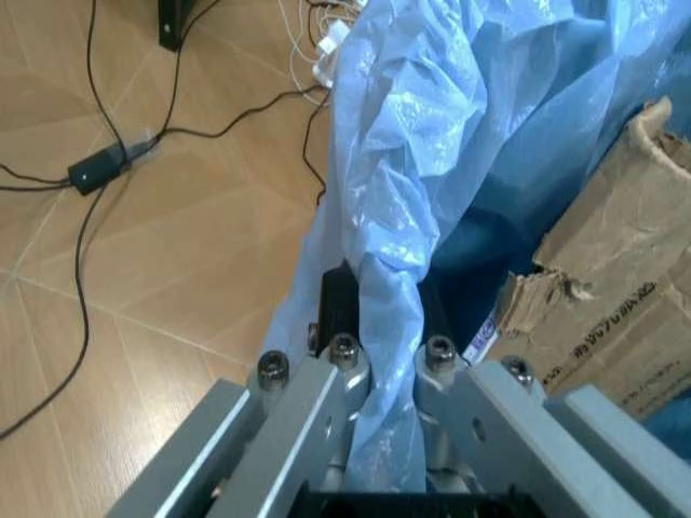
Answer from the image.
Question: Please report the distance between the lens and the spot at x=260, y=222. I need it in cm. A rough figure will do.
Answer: Roughly 98 centimetres from the viewpoint.

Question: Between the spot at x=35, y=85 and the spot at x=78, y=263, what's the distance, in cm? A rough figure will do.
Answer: Somewhere around 40 centimetres.

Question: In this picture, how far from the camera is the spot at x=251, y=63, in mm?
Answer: Roughly 1183 millimetres.

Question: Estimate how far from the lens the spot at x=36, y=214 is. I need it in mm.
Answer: Somewhere near 773 millimetres.

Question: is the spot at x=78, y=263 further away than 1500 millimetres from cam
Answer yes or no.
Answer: no

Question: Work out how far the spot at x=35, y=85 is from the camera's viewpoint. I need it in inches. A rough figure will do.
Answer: 34 inches or so.

